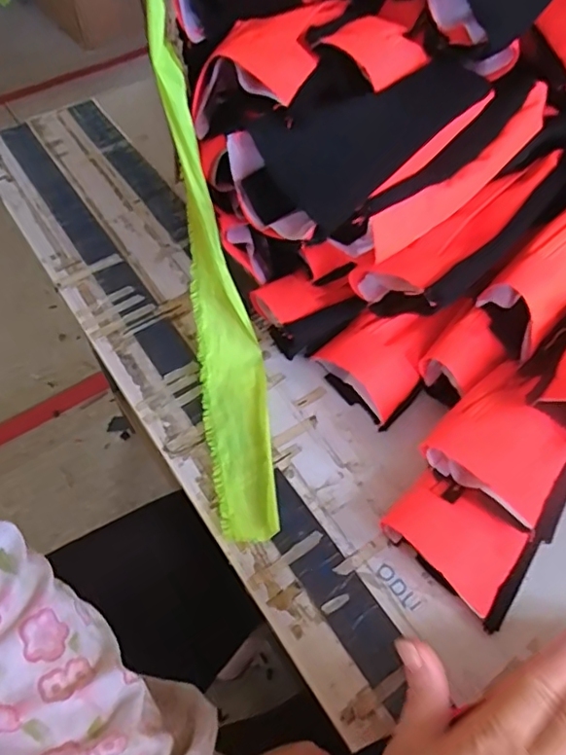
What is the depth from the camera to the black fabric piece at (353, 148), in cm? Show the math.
Opposite edges: (262, 162), (489, 91)
True size across the view ≈ 18.4 cm
Apparent size = √((489 - 262)² + (162 - 91)²) = 238 px
Focal length ≈ 570 px
Distance = focal length × true size / apparent size = 570 × 18.4 / 238 = 44.1 cm
